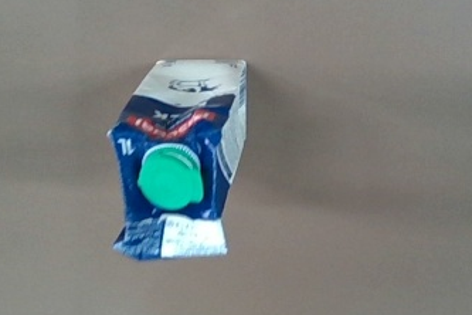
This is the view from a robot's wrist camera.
The distance between the lens and the green cap seen at 170,176 is 0.28 m.
For the green cap seen at 170,176, the width is 0.03 m.
